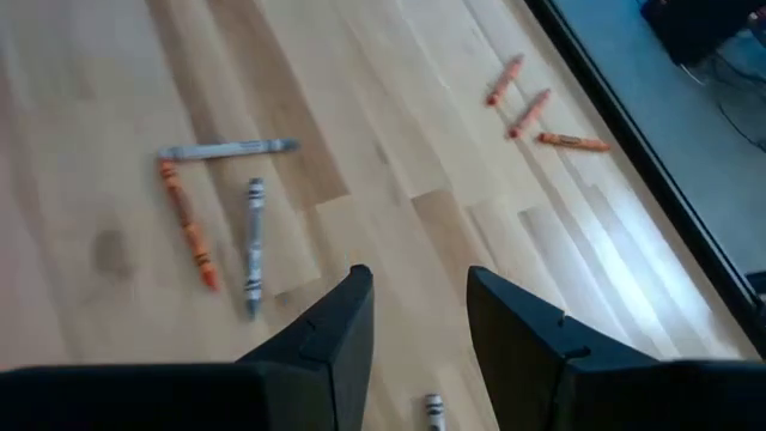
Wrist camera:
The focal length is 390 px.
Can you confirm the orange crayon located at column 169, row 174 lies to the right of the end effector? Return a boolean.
false
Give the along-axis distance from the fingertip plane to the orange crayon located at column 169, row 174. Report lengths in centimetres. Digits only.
14.1
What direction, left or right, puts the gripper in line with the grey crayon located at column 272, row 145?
left
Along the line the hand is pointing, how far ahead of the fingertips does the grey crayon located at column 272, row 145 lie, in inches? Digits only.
7.2
